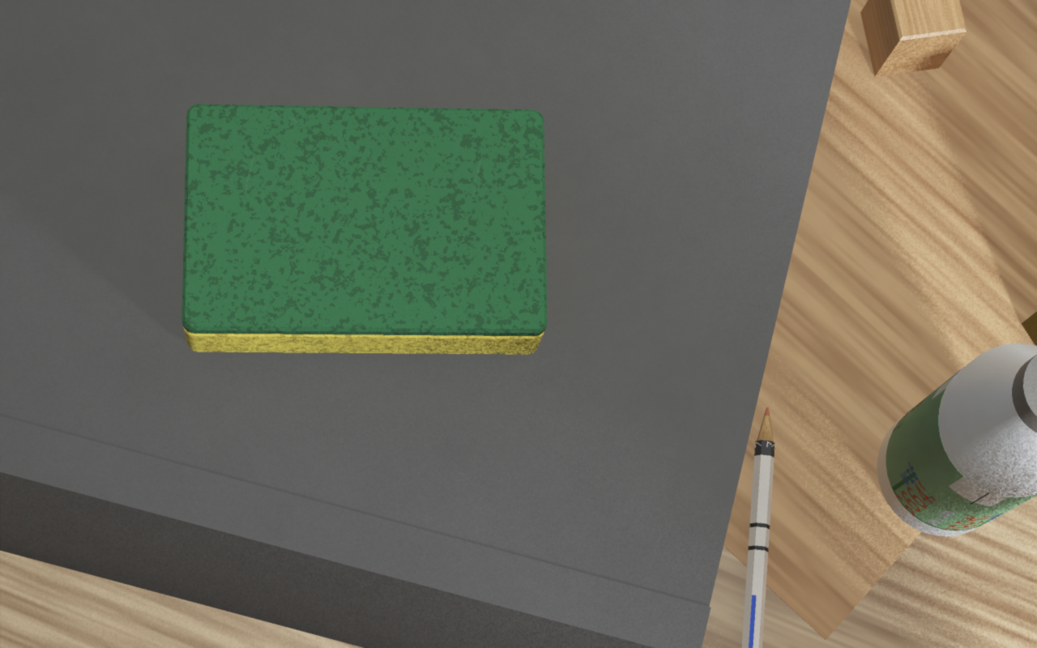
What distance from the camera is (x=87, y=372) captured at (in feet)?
2.24

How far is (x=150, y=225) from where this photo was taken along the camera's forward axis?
697 millimetres

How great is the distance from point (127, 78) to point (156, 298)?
2.82 inches

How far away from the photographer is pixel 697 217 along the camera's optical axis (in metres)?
0.71

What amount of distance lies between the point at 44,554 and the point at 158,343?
0.645 ft

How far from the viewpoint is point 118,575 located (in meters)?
0.86

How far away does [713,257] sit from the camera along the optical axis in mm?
710

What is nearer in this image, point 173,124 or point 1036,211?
point 173,124

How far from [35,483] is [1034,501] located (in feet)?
1.41

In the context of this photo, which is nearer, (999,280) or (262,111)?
(262,111)

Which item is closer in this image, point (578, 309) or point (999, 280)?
point (578, 309)

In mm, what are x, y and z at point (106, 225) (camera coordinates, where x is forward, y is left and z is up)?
(695, 126, 30)

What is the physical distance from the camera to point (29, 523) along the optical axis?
2.542ft

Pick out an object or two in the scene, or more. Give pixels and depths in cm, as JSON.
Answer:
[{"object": "sponge", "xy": [364, 230], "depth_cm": 67.1}]

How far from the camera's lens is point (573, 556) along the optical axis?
683 millimetres

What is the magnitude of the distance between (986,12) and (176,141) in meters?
0.41

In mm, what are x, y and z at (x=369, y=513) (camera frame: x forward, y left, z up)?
(681, 45, -57)

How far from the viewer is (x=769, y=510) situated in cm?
90.4
